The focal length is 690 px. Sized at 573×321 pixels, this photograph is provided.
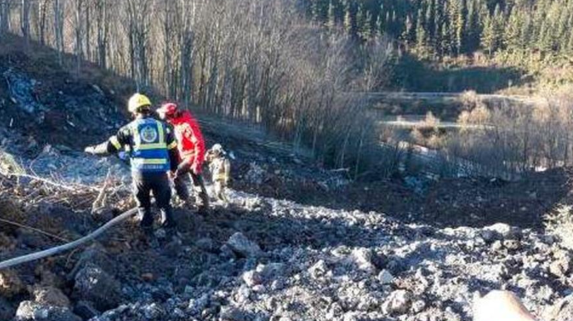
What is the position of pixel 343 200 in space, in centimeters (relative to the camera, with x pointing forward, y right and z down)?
(2270, 186, 131)

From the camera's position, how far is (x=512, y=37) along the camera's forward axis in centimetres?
7411

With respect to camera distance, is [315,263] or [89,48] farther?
[89,48]

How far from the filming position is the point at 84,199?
803 cm

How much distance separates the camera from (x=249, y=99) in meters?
30.0

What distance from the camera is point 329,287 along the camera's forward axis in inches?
240

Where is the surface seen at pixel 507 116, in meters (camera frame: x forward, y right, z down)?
(43.89, 13.89, -2.81)

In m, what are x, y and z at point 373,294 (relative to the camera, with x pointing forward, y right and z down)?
(5.87, 0.73, 1.13)

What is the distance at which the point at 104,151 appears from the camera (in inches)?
284

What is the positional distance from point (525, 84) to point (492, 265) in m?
65.7

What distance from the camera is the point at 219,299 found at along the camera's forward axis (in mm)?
5757

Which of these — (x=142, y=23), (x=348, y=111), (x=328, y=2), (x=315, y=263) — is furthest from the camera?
(x=328, y=2)

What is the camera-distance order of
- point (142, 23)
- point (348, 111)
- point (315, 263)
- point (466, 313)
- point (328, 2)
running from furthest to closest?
point (328, 2) > point (348, 111) > point (142, 23) > point (315, 263) > point (466, 313)

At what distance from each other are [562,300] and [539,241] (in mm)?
2947

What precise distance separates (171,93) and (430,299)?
2438 cm

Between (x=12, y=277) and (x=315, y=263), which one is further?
(x=315, y=263)

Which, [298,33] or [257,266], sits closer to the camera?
[257,266]

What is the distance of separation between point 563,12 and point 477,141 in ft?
135

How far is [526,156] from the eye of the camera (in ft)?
124

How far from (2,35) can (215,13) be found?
27.2 ft

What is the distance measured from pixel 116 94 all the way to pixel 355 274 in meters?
20.9

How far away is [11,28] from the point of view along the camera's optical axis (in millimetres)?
31193

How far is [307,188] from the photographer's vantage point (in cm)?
2320
